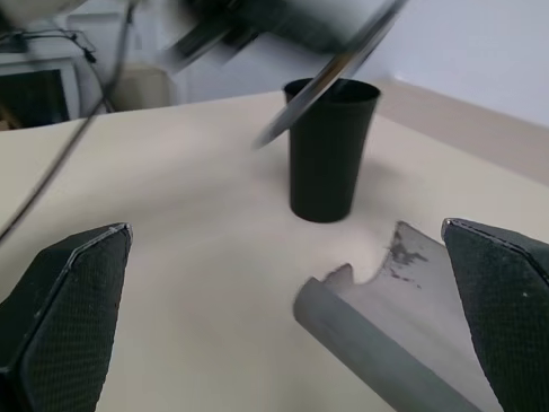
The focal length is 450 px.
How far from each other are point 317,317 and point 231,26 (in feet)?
0.577

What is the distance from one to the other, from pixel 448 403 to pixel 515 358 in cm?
17.2

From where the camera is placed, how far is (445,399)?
22.5 centimetres

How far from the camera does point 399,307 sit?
314mm

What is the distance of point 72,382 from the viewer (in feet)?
0.216

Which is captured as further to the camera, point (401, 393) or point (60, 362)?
point (401, 393)

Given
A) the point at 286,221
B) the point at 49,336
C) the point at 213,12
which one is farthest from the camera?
the point at 286,221

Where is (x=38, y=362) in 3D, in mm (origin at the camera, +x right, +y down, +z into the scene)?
(-32, 21, 57)

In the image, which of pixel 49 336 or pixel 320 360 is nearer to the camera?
pixel 49 336

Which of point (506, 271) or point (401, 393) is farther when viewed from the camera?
point (401, 393)

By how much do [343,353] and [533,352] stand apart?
0.207 metres

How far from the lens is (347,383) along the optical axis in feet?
0.845

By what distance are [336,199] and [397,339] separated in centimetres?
14.4

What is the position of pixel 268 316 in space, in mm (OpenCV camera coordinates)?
(-4, 75, 300)

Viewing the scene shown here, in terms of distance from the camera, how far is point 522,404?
0.074 m

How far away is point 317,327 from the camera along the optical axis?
0.922ft

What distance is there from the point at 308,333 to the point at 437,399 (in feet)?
0.287

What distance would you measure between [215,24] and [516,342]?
0.630ft

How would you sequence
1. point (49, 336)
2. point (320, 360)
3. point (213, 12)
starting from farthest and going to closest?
1. point (320, 360)
2. point (213, 12)
3. point (49, 336)

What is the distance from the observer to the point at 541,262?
7.4cm

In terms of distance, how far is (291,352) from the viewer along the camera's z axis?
27.5 centimetres

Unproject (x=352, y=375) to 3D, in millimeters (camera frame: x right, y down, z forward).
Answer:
(46, 100, 263)

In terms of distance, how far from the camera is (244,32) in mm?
218
